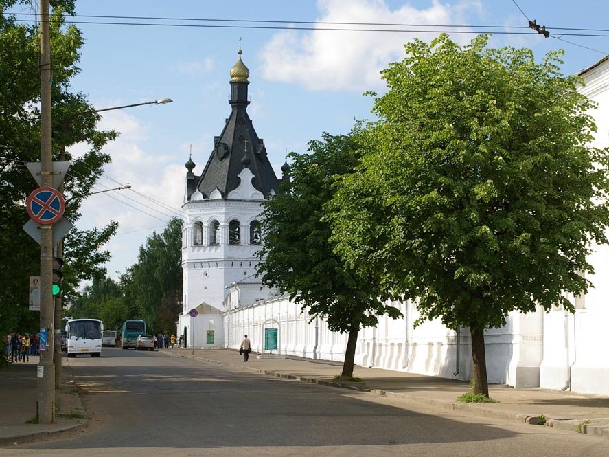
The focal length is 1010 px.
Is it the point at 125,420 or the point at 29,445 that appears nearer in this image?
the point at 29,445

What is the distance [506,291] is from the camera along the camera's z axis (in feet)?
73.1

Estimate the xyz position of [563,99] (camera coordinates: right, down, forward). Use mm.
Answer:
(5823, -2904, 22678)

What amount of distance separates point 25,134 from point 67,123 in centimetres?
157

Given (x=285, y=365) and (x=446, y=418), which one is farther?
(x=285, y=365)

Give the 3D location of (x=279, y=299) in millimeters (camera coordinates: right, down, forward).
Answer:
(-1961, 5515, 78016)

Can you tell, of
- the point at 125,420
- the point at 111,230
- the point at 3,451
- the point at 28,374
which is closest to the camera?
the point at 3,451

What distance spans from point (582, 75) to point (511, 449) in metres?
15.5

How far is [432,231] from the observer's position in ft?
72.0

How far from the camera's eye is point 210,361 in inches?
2395

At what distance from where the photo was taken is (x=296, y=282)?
34.2 m

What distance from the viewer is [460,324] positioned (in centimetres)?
2376

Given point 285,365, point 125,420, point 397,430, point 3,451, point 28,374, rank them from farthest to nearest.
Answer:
point 285,365 → point 28,374 → point 125,420 → point 397,430 → point 3,451

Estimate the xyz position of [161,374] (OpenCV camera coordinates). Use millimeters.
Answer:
(-5709, 5847, 40417)

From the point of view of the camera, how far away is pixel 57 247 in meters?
26.2

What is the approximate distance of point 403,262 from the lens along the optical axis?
895 inches

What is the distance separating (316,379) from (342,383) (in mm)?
3282

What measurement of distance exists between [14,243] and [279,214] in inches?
381

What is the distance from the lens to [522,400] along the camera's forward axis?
2393 cm

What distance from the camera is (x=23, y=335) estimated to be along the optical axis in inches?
2401

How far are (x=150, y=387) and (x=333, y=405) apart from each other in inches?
380

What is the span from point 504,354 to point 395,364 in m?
13.0

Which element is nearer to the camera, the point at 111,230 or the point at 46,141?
the point at 46,141
